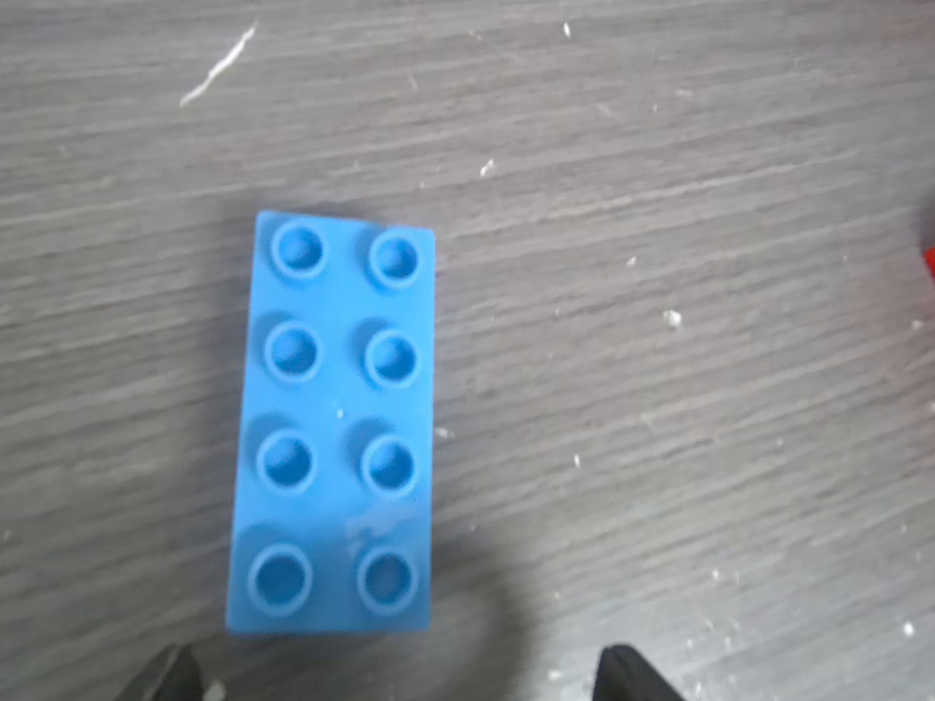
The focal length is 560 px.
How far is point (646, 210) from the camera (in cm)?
13.3
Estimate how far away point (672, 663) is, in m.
0.11
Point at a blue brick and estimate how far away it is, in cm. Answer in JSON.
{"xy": [335, 437], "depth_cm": 9.2}
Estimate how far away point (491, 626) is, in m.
0.11
